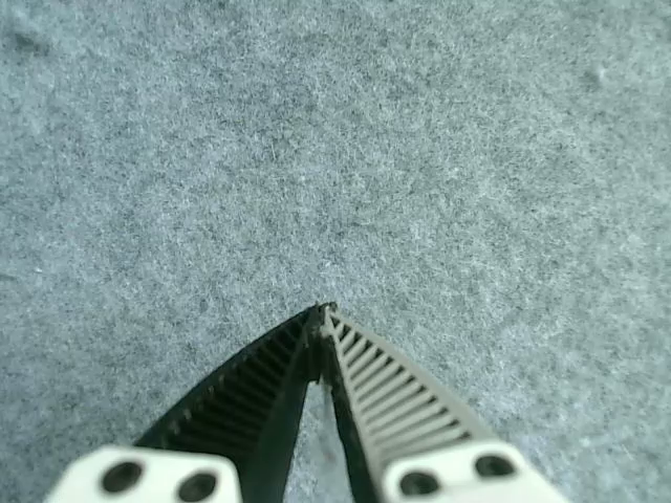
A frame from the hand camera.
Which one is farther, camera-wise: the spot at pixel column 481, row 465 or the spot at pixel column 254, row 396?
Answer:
spot at pixel column 254, row 396
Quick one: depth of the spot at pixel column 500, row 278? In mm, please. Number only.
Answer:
168
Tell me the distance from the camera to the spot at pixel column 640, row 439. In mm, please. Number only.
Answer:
166
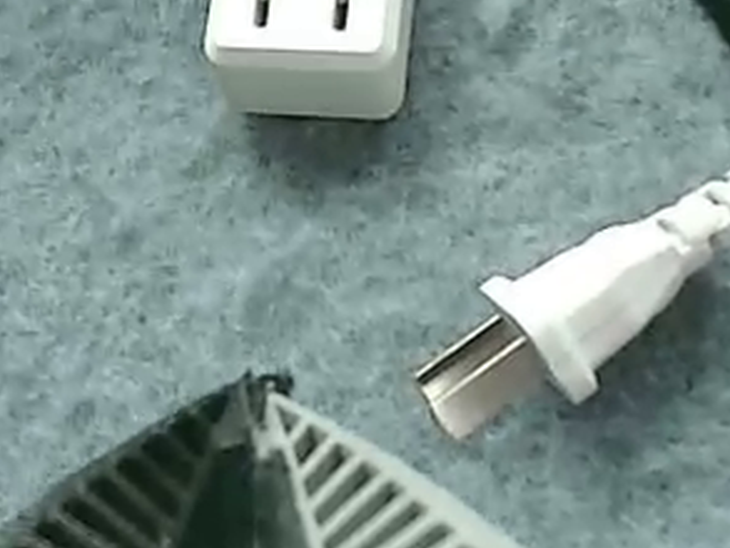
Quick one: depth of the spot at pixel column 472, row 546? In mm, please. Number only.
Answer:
102
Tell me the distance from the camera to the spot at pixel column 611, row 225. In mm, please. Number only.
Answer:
164
